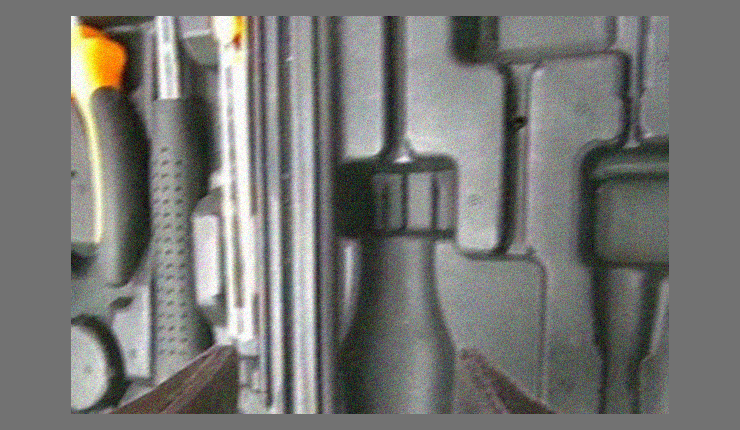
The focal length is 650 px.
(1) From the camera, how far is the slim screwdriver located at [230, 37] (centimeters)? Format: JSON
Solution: {"result_cm": 20.2}
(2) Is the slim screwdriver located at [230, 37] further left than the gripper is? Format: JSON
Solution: {"result": true}
